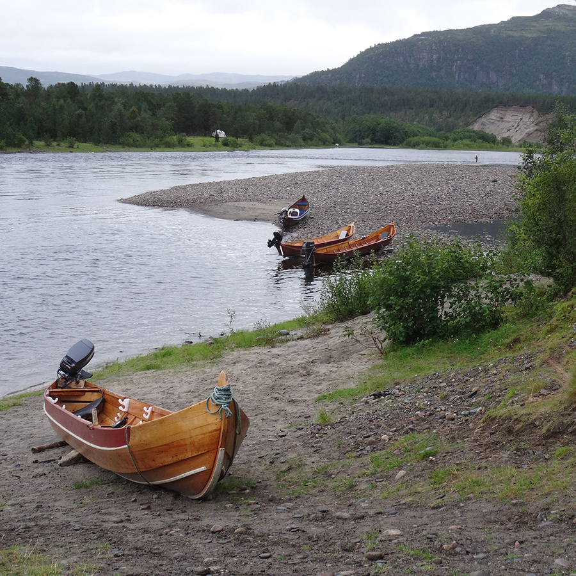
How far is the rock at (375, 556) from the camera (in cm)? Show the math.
Edges: (364, 555), (384, 556)
True span ≈ 16.9 cm
Apparent span = √((384 − 364)² + (556 − 555)²) = 20 px
Focal length ≈ 630 px
Depth = focal length × true span ÷ apparent span = 630 × 16.9 ÷ 20 = 532.4 cm
